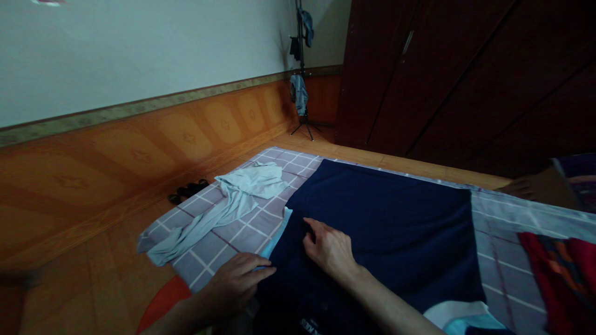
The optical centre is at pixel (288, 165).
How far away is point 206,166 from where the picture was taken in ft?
5.16

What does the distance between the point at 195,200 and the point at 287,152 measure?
395mm

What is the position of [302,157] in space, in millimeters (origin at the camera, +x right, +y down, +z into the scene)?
(57, -44, 579)

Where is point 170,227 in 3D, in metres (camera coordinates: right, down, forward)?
(-0.315, 0.220, 0.390)

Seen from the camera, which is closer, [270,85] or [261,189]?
[261,189]

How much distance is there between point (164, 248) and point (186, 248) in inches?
1.71

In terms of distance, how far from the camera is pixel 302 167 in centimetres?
52.5

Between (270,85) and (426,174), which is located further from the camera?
(270,85)

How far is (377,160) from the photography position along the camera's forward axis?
4.867ft

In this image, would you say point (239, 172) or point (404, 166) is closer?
point (239, 172)

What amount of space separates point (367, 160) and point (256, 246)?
145.9cm

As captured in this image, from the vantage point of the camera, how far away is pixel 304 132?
2084 millimetres

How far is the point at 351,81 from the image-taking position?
1.17 m

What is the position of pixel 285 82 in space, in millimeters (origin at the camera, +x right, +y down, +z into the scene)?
(-34, -1387, 1827)

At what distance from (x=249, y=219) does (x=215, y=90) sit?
4.879ft

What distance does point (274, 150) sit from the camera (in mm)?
643

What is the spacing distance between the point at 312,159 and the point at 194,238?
46.4cm

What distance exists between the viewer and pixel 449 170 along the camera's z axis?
4.514ft

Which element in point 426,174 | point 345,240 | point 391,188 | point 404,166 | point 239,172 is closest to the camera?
point 345,240

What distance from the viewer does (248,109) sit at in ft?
5.29

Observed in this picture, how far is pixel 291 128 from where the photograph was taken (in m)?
2.23

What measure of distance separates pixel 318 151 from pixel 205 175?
1.31 metres

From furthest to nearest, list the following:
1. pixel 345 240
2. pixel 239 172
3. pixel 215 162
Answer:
pixel 215 162 → pixel 239 172 → pixel 345 240
